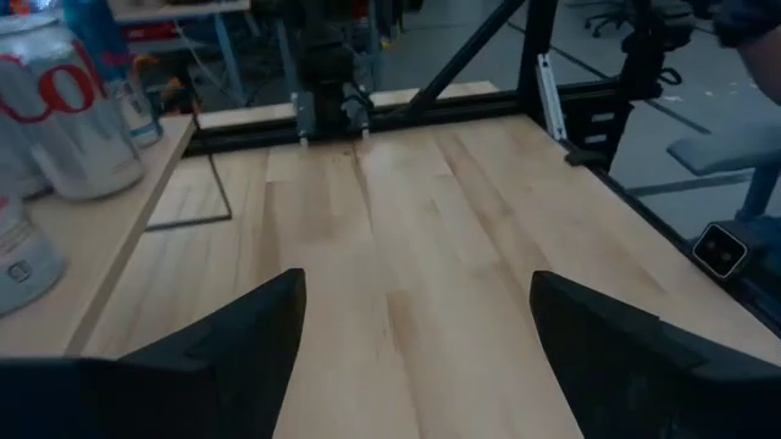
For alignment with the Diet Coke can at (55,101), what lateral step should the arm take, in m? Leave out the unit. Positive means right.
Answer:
-0.235
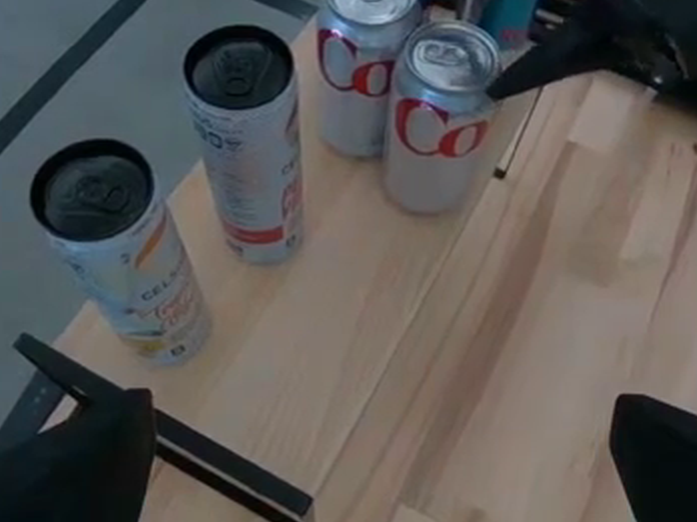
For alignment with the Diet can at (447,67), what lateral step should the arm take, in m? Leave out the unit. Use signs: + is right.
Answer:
0.049
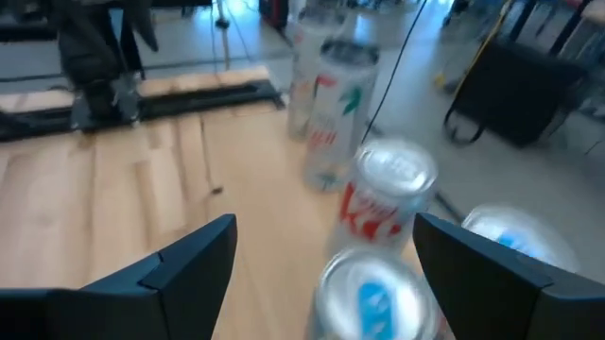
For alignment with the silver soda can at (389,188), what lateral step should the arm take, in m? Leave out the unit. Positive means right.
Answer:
0.049
